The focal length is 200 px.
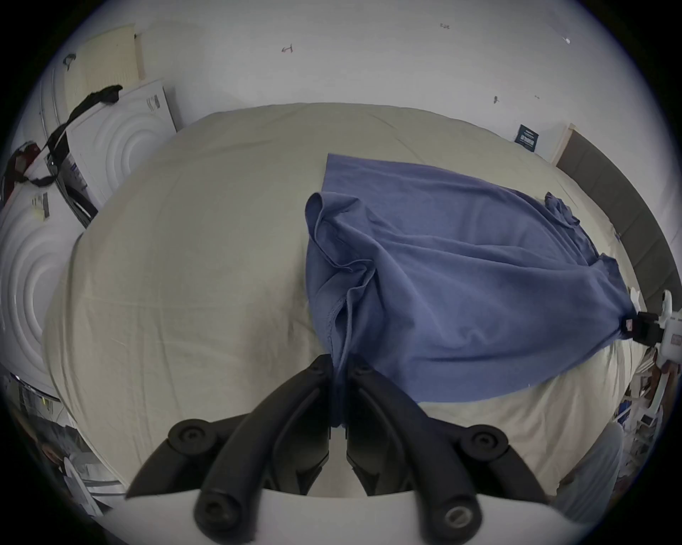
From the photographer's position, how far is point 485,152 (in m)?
0.393

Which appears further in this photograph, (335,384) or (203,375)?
(203,375)

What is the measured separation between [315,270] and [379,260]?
0.160 feet

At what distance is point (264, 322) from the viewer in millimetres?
152

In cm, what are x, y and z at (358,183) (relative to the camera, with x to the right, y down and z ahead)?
(2.2, -11.5, 24.0)

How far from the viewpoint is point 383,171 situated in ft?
0.828

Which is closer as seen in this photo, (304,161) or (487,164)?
(304,161)

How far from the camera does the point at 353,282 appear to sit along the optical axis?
14.6cm

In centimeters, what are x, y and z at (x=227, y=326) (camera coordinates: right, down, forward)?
(-9.6, 4.5, 14.8)

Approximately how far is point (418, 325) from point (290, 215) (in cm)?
17.0

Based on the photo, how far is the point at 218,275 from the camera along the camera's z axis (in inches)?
6.77

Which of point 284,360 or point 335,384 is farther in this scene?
point 284,360

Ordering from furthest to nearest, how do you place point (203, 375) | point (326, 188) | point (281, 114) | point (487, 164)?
1. point (281, 114)
2. point (487, 164)
3. point (326, 188)
4. point (203, 375)

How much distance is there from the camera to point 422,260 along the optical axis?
6.77 inches

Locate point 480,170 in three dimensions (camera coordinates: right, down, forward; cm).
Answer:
(28.5, -21.1, 31.4)

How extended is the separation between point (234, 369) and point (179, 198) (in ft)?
0.941

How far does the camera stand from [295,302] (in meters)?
0.162

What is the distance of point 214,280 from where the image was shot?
17.0 centimetres

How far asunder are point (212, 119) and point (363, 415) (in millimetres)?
962

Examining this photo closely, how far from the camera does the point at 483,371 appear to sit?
4.88 inches

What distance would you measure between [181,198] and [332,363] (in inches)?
13.02

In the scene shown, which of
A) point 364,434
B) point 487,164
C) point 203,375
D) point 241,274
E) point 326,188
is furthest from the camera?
point 487,164

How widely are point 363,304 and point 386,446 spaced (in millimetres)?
98
